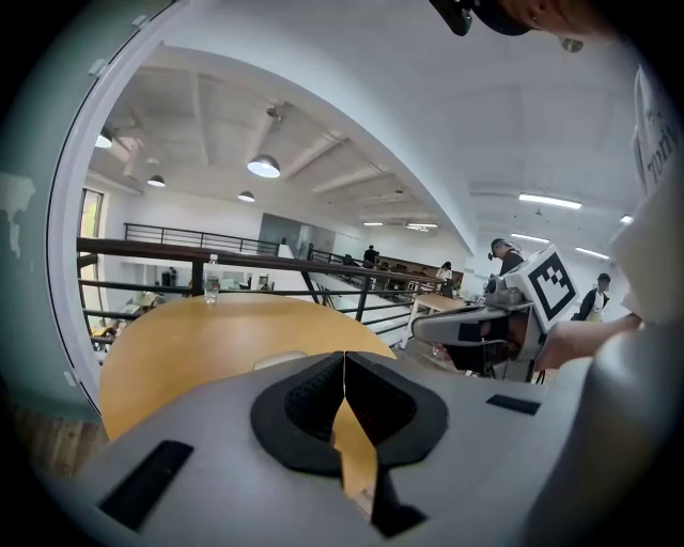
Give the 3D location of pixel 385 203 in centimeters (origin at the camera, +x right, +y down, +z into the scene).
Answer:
(153.5, -251.4, 554.6)

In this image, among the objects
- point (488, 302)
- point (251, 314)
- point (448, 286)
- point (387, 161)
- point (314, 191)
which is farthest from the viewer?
point (314, 191)

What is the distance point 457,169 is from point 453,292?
273.0 centimetres

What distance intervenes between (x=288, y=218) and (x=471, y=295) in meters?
7.529

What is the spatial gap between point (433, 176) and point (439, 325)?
270.2cm

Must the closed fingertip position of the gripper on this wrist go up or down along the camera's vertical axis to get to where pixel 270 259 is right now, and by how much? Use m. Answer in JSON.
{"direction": "up", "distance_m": 0.135}

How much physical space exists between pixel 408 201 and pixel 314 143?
135.65 inches

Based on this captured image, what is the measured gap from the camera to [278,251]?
604.7cm

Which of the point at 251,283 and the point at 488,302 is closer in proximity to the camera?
the point at 488,302

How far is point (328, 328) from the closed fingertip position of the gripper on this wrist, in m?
0.639

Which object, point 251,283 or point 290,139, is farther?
point 251,283

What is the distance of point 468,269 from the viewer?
5213mm

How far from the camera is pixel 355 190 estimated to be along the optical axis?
5.370 m

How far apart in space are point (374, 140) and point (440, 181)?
1.704m

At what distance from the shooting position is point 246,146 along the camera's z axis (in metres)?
3.311

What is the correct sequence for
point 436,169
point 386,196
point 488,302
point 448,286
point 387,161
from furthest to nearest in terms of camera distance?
point 386,196
point 448,286
point 436,169
point 387,161
point 488,302

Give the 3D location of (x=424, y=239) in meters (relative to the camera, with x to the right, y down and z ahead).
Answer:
(3.259, -1.295, 6.001)

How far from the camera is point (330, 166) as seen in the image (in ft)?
14.118

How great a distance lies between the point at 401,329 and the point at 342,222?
18.637 feet

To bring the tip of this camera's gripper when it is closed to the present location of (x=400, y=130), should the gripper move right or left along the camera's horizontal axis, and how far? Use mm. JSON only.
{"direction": "right", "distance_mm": 636}

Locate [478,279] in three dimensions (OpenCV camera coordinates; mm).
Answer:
(4927, 265, 4901)

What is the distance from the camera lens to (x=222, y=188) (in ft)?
14.382

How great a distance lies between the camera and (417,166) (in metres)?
1.701

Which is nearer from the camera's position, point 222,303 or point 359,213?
point 222,303

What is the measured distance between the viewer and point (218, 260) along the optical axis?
0.748 m

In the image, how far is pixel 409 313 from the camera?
7.860 feet

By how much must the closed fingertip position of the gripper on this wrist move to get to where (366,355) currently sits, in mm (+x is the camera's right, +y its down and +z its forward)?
(7, 2, -10)
